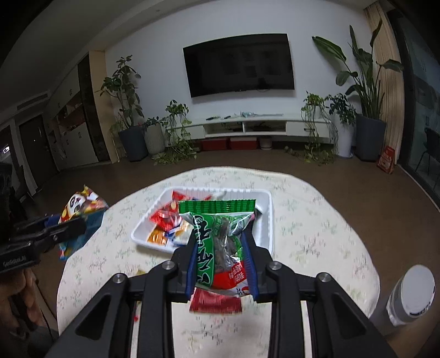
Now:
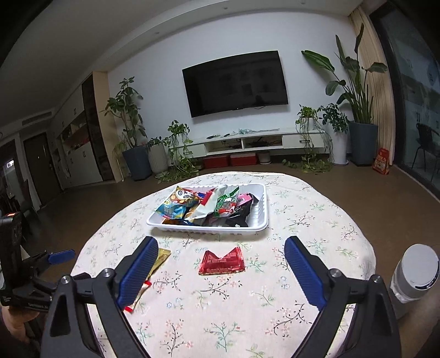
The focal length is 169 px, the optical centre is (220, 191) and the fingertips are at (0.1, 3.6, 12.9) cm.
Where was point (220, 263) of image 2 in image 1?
[213, 305]
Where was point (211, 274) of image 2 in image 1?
[203, 313]
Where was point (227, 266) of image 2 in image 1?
[222, 308]
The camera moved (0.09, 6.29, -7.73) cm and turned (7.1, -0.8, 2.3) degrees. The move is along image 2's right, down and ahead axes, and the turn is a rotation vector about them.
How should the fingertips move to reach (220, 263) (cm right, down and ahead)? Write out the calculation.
Same point in image 1: (213, 305)
Lens distortion: too large to triangulate
Estimated depth ~ 24.8 cm
Right of the camera ~ -0.1 cm
Down from the camera ~ 11.4 cm
From the fingertips = (right, down, depth) - fingertips = (-0.1, 11.4, 24.8) - (0.1, 3.6, 12.9) = (-0.2, 7.8, 11.9) cm
Between the fingers? no
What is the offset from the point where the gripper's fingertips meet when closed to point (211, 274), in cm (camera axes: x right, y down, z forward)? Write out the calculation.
Same point in image 1: (203, 313)
Lens distortion: too large to triangulate
Estimated depth ~ 25.0 cm
Right of the camera ~ -1.6 cm
Down from the camera ~ 13.5 cm
From the fingertips = (right, down, depth) - fingertips = (-1.6, 13.5, 25.0) - (0.1, 3.6, 12.9) = (-1.7, 9.9, 12.1) cm
Between the fingers? no
